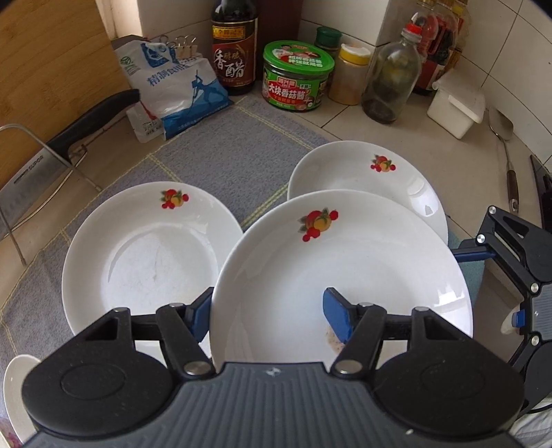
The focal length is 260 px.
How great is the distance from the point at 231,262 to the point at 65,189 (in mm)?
293

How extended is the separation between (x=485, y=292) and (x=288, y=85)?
0.385 metres

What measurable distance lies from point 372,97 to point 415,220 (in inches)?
10.66

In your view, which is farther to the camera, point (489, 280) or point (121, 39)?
point (489, 280)

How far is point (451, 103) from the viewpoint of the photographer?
1.076 feet

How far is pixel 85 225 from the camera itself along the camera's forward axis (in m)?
0.200

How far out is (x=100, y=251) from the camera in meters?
0.209

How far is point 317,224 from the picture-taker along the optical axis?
0.162 metres

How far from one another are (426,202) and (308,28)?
356 millimetres

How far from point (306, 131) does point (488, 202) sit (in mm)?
320

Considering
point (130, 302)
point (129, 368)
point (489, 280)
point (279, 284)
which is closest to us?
point (129, 368)

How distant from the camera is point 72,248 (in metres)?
0.188

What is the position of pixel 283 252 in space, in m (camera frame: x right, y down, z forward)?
(0.006, 0.012, 0.155)

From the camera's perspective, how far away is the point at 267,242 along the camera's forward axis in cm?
14.8

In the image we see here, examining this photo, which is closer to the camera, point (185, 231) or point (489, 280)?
point (185, 231)

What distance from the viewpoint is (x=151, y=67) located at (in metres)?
0.253

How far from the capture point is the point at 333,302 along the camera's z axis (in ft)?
0.425

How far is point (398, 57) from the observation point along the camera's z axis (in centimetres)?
25.8

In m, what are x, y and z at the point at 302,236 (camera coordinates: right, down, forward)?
(0.018, 0.002, 0.160)

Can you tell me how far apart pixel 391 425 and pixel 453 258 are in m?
0.148

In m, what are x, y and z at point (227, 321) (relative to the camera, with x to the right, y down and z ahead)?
(-0.024, 0.046, 0.128)

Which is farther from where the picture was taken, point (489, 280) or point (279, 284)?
point (489, 280)

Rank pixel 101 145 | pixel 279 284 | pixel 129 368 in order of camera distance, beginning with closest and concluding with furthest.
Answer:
pixel 129 368, pixel 279 284, pixel 101 145
